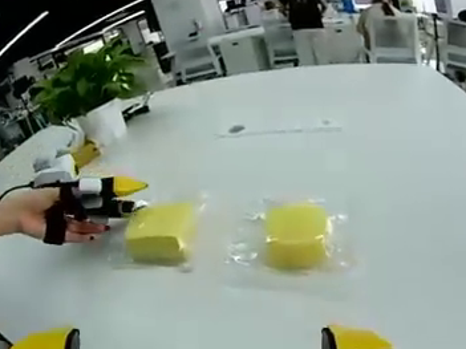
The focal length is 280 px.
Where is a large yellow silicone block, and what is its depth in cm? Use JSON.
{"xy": [296, 227], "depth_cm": 29.8}
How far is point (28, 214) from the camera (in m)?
0.363
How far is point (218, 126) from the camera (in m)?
0.691
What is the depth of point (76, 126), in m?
0.839
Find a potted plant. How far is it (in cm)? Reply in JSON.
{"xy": [84, 93], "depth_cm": 66.3}
